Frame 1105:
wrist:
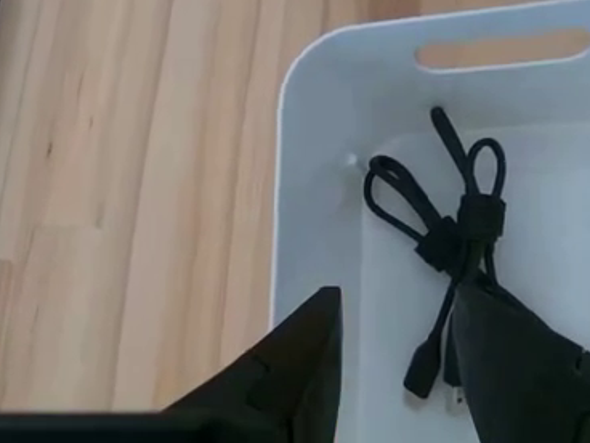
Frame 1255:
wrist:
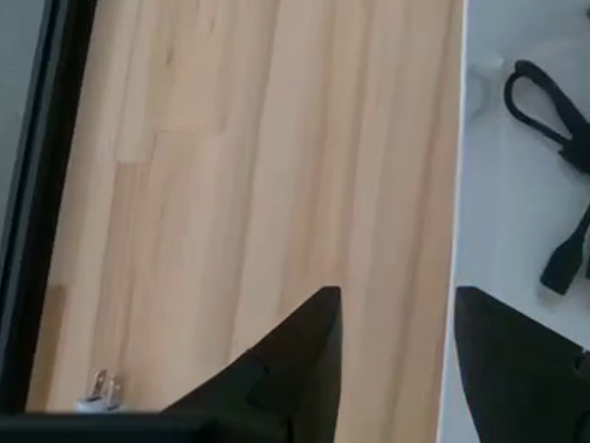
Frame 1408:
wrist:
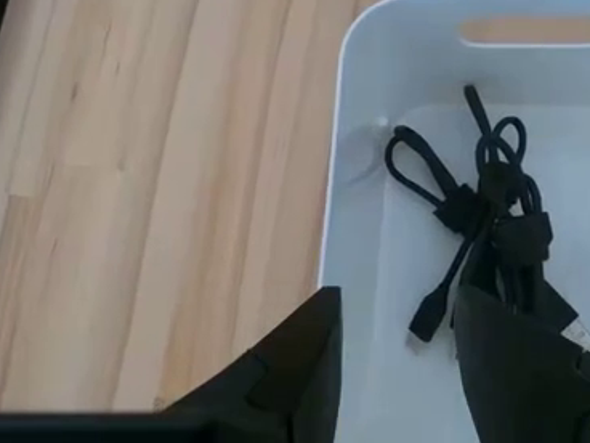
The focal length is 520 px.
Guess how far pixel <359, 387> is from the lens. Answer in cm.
23.0 cm

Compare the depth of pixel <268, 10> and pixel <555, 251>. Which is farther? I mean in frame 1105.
pixel <268, 10>

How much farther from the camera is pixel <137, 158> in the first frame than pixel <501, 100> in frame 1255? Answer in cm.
6.6 cm

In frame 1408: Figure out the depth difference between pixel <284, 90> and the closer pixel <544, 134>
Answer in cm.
4.9 cm

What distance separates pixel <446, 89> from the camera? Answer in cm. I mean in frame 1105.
19.2 cm

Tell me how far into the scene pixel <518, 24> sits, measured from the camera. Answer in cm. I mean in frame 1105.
14.9 cm

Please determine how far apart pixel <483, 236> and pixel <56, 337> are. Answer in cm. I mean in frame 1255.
25.3 cm

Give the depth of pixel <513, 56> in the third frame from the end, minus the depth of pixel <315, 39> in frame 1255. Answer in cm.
-5.2 cm

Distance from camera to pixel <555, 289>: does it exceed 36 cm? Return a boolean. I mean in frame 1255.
false

